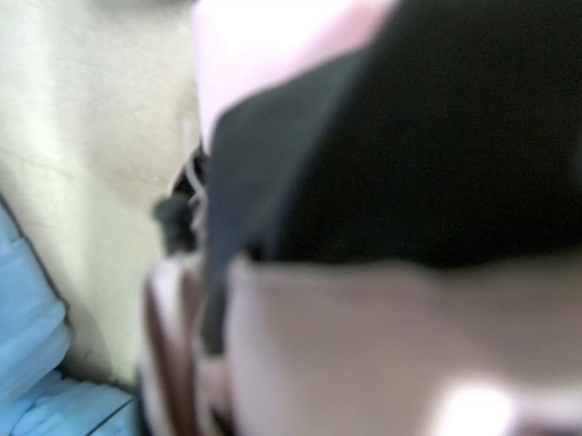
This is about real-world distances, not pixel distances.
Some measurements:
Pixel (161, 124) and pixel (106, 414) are 0.139 m apart.
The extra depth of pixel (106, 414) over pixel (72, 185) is 0.032 m.
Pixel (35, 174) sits 0.095 m from the camera.
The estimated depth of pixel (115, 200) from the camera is 0.095 m.
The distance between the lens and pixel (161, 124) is 0.082 m.
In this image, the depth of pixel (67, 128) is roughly 0.087 m.
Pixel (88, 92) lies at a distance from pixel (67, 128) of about 0.016 m.
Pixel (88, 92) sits 0.081 m from the camera.
